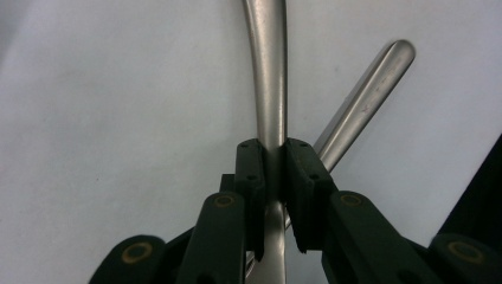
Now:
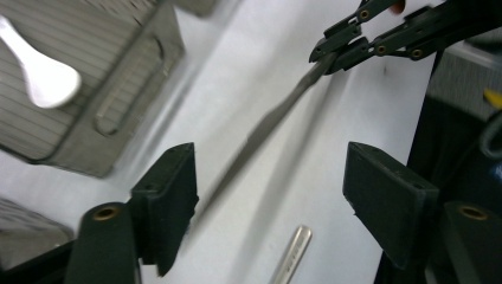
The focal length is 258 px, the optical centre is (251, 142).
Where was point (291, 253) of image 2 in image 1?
[372, 86]
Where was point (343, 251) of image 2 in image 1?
[459, 93]
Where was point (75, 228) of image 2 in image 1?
out of view
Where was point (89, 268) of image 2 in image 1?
on the gripper
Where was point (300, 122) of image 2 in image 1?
out of view
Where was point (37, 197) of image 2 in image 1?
out of view
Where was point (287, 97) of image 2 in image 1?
out of view
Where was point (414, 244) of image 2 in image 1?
on the gripper
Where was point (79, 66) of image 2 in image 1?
out of view
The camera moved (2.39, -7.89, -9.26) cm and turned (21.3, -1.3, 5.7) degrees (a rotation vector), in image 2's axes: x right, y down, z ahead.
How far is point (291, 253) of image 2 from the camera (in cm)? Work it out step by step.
In image 1: (372, 86)
Lens distortion: small
Without the rotation = (372, 86) rotated by (-21.3, 1.3, -5.7) degrees = (376, 171)
Shift in x = 376 - 291 = 85 px
Pixels from centre = 376 - 251 = 125 px
Depth = (focal length * move right - pixels from centre * move ahead) / shift = (258 * 2.39 - 125 * (-9.26)) / 85 = (616.62 - (-1157.5)) / 85 = 1774.12 / 85 = 20.9 cm
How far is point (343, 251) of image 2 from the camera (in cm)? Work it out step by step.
In image 1: (459, 93)
Lens distortion: small
Without the rotation = (459, 93) rotated by (-21.3, 1.3, -5.7) degrees = (464, 169)
Shift in x = 464 - 343 = 121 px
Pixels from centre = 464 - 251 = 213 px
Depth = (focal length * move right - pixels from centre * move ahead) / shift = (258 * 2.39 - 213 * (-9.26)) / 121 = (616.62 - (-1972.38)) / 121 = 2589 / 121 = 21.4 cm
